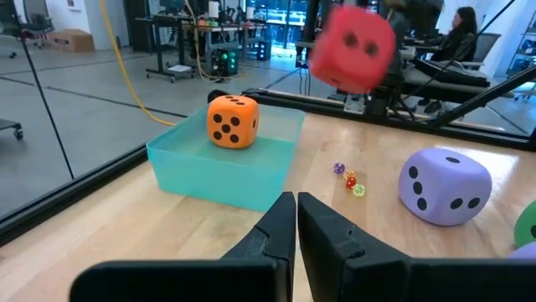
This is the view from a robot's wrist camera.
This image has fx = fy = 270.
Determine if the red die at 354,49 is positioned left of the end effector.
no
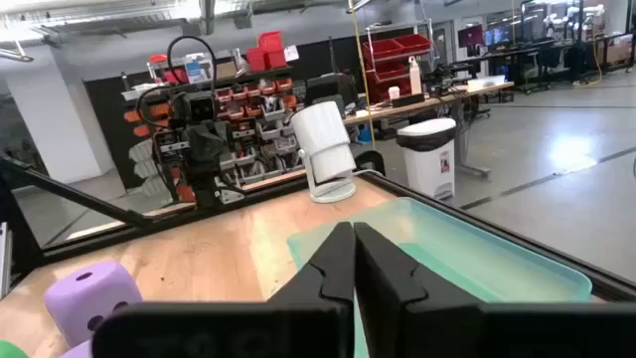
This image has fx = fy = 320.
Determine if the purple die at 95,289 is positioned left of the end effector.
yes
